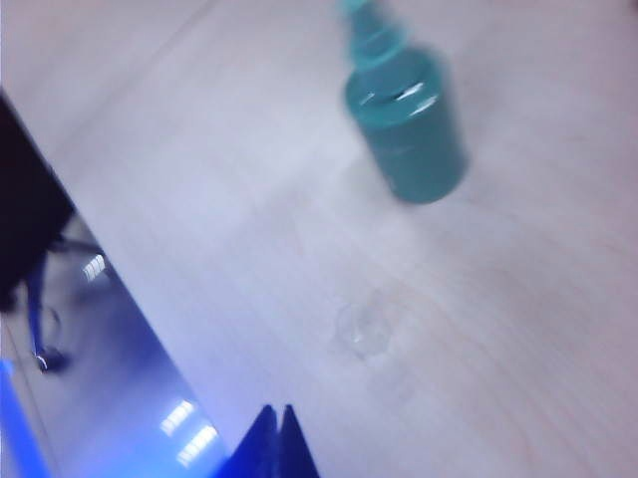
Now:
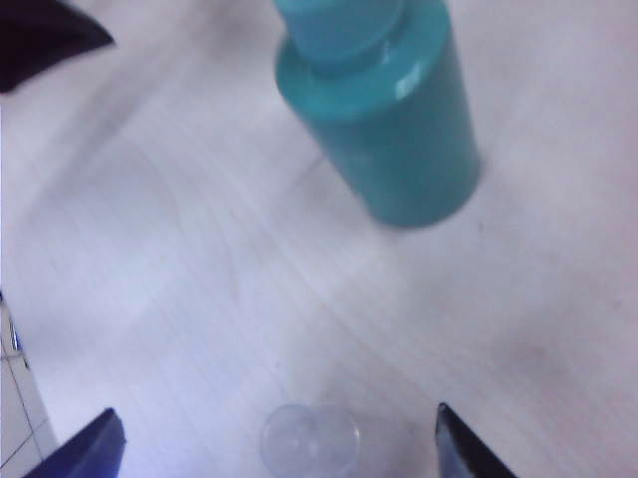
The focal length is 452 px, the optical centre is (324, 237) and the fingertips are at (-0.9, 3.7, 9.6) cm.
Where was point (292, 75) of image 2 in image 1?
[355, 98]
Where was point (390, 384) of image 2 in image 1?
[411, 299]
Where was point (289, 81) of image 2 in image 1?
[353, 102]
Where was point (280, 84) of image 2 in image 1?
[348, 102]
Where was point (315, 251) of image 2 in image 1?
[356, 218]
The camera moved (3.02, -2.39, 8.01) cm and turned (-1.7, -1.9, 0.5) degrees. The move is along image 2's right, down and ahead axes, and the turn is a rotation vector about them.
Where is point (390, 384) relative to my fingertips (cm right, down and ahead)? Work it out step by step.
Match in image 1: (411, 299)
Lens distortion: small
Corrected for the turn = (411, 299) rotated by (1.7, 1.9, -0.5) degrees = (427, 285)
Parallax in y = 285 - 384 = -99 px
Pixels from centre = 285 - 237 = 48 px
Depth = (focal length · move down - pixels from centre · move ahead) / parallax = (452 · (-2.39) - 48 · 8.01) / (-99) = (-1080.28 - 384.48) / (-99) = -1464.76 / (-99) = 14.8 cm
Right of the camera = (x - centre x) · depth / focal length = (390 - 324) · 14.8 / 452 = 2.2 cm
Down from the camera = (y - centre y) · depth / focal length = (384 - 237) · 14.8 / 452 = 4.8 cm
Offset = (right, down, depth) - fingertips = (2.2, 4.8, 14.8) - (-0.9, 3.7, 9.6) = (3.1, 1.1, 5.2) cm
Between the fingers? no
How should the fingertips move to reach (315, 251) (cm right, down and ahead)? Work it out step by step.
Match in image 1: (356, 218)
Lens distortion: small
Corrected for the turn = (356, 218) rotated by (1.7, 1.9, -0.5) degrees = (371, 204)
Parallax in x = 371 - 315 = 56 px
Pixels from centre = 371 - 324 = 47 px
Depth = (focal length · move right - pixels from centre · move ahead) / parallax = (452 · 3.02 - 47 · 8.01) / 56 = (1365.04 - 376.47) / 56 = 988.57 / 56 = 17.7 cm
Right of the camera = (x - centre x) · depth / focal length = (315 - 324) · 17.7 / 452 = -0.4 cm
Down from the camera = (y - centre y) · depth / focal length = (251 - 237) · 17.7 / 452 = 0.5 cm
Offset = (right, down, depth) - fingertips = (-0.4, 0.5, 17.7) - (-0.9, 3.7, 9.6) = (0.5, -3.2, 8.1) cm
Between the fingers? no
